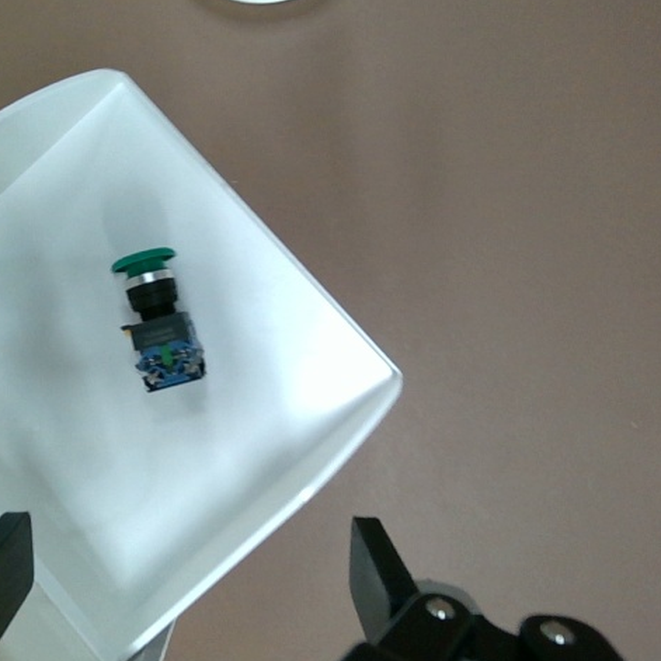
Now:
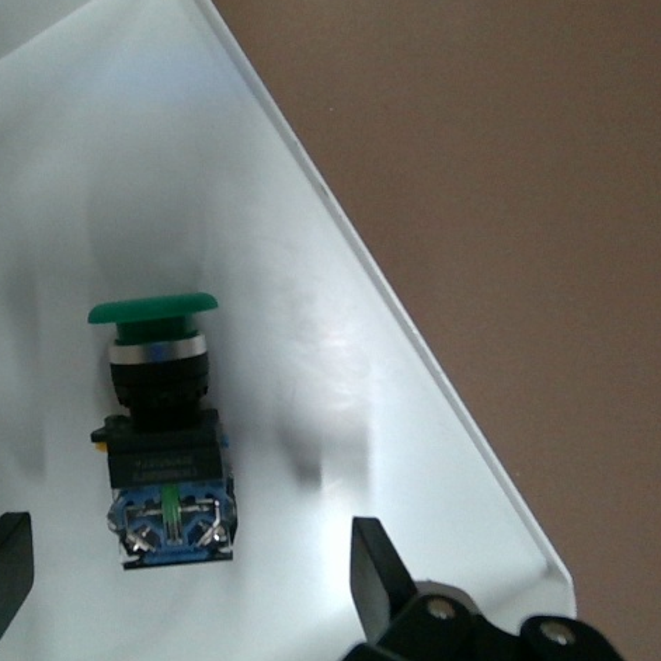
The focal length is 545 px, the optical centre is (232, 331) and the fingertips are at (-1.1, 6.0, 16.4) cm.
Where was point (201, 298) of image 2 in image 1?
[165, 249]
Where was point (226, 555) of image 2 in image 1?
[200, 376]
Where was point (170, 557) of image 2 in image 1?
[170, 382]
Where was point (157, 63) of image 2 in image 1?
[127, 139]
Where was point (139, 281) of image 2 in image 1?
[136, 252]
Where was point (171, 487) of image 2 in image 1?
[165, 346]
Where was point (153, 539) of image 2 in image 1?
[160, 375]
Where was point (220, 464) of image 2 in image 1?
[187, 329]
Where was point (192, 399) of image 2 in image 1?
[168, 300]
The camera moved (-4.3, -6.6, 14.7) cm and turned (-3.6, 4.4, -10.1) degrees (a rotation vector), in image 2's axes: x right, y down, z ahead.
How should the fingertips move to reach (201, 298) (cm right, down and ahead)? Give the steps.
Match in image 1: (165, 249)
Lens distortion: small
With the camera's turn undone = (165, 249) rotated by (3.6, -4.4, 10.1) degrees = (140, 198)
Shift in y = 198 − 298 = -100 px
Pixels from centre = 198 − 331 = -133 px
Depth = (focal length × move down − pixels from centre × move ahead) ÷ shift = (545 × (-6.6) − (-133) × 14.7) ÷ (-100) = (-3597 − (-1955.1)) ÷ (-100) = -1641.9 ÷ (-100) = 16.4 cm
Right of the camera = (x − centre x) × depth ÷ focal length = (201 − 232) × 16.4 ÷ 545 = -0.9 cm
Down from the camera = (y − centre y) × depth ÷ focal length = (298 − 331) × 16.4 ÷ 545 = -1.0 cm
From the fingertips = (right, down, depth) − fingertips = (-0.9, -1.0, 16.4) − (-1.1, 6.0, 16.4) = (0.2, -7.0, 0.0) cm
Between the fingers? no
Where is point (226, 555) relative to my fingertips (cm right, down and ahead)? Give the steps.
Match in image 1: (200, 376)
Lens distortion: small
With the camera's turn undone = (200, 376) rotated by (3.6, -4.4, 10.1) degrees = (154, 332)
Shift in y = 332 − 555 = -223 px
Pixels from centre = 332 − 331 = 1 px
Depth = (focal length × move down − pixels from centre × move ahead) ÷ shift = (545 × (-6.6) − 1 × 14.7) ÷ (-223) = (-3597 − 14.7) ÷ (-223) = -3611.7 ÷ (-223) = 16.2 cm
Right of the camera = (x − centre x) × depth ÷ focal length = (226 − 232) × 16.2 ÷ 545 = -0.2 cm
Down from the camera = (y − centre y) × depth ÷ focal length = (555 − 331) × 16.2 ÷ 545 = 6.7 cm
From the fingertips = (right, down, depth) − fingertips = (-0.2, 6.7, 16.2) − (-1.1, 6.0, 16.4) = (0.9, 0.7, -0.2) cm
Between the fingers? yes
